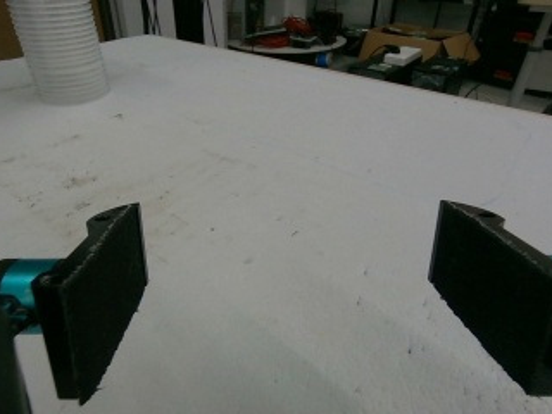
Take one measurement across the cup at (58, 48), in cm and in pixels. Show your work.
Physical size ≈ 6.7 cm
Edges: (24, 56), (97, 39)
Size in pixels = sqrt((97 - 24)^2 + (56 - 39)^2) = 75 px
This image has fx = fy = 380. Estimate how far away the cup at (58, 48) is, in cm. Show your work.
Distance from the camera = focal length * physical size / size in pixels = 380 * 6.7 / 75 = 33.9 cm
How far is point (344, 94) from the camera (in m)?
0.384
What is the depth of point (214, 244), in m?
0.195
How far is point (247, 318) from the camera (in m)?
0.157
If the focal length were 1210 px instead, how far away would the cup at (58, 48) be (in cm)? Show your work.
Distance from the camera = focal length * physical size / size in pixels = 1210 * 6.7 / 75 = 108.1 cm
